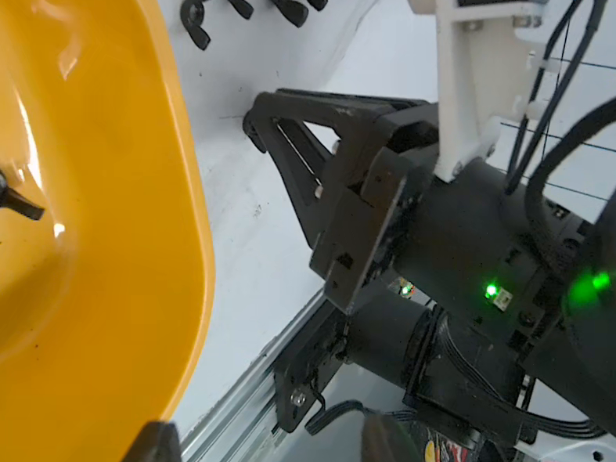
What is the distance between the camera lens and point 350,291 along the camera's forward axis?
0.21 m

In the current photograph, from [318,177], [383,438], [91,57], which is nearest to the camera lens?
[383,438]

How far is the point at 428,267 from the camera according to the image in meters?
0.21

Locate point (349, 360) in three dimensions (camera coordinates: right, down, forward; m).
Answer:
(0.032, 0.097, 0.468)

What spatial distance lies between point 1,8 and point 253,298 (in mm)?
233

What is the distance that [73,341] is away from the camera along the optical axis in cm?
18.2

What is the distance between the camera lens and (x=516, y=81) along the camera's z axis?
19.9 centimetres

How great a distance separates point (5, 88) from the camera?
5.81 inches

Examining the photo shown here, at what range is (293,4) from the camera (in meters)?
0.27

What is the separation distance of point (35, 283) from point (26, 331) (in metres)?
0.01

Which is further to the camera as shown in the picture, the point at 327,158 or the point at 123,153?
the point at 327,158

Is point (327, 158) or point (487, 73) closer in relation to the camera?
point (487, 73)

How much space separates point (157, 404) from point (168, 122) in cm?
8.3

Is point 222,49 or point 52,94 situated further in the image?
point 222,49

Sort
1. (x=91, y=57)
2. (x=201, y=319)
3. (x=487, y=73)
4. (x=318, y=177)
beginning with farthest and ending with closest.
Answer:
(x=318, y=177) > (x=487, y=73) > (x=201, y=319) > (x=91, y=57)

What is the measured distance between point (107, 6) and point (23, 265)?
0.10 meters

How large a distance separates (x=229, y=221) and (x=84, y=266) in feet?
0.37

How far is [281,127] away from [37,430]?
149 millimetres

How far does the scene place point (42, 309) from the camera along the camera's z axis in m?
0.18

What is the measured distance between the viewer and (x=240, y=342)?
1.122 ft

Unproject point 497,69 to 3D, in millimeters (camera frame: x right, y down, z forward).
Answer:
(69, -57, 196)

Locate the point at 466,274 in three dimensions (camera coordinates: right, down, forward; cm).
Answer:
(5.7, 1.3, 20.7)

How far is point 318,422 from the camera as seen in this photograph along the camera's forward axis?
41.7 centimetres
